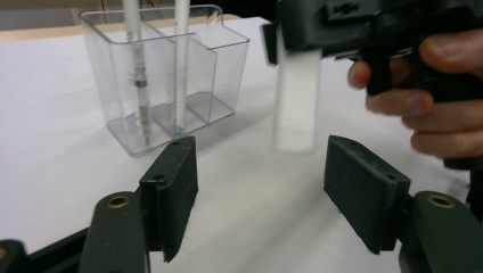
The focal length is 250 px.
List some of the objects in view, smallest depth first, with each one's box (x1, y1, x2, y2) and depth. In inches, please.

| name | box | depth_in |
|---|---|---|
| white plastic stick | [273, 28, 321, 154] | 5.0 |
| clear plastic organizer | [80, 6, 249, 156] | 7.4 |
| white plastic stick | [123, 0, 152, 147] | 7.6 |
| white plastic stick | [175, 0, 190, 134] | 8.2 |

